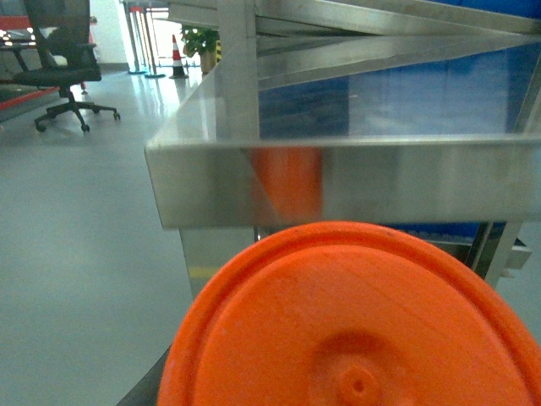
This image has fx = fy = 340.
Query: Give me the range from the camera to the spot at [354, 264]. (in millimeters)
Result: 75 mm
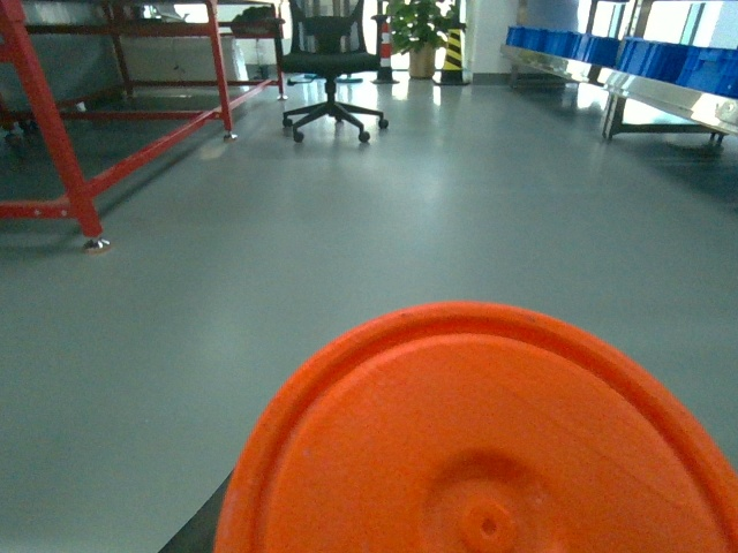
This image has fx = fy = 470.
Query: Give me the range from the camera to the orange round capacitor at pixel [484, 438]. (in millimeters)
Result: 80 mm
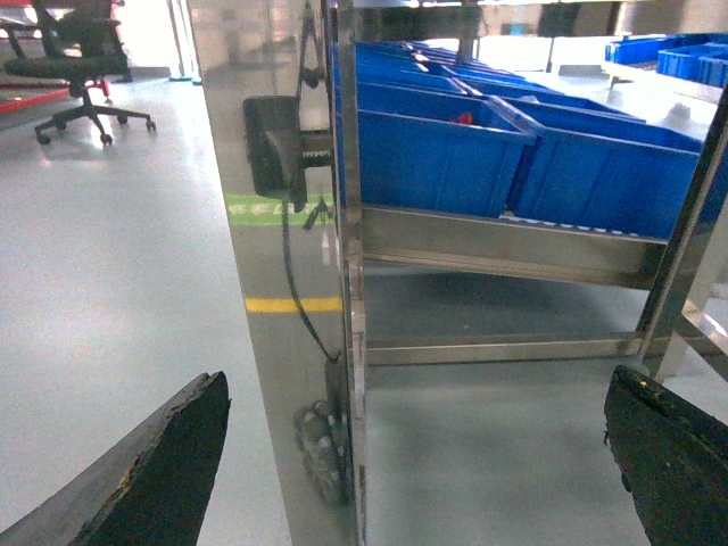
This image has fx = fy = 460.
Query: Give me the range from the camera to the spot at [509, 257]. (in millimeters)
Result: 857 mm
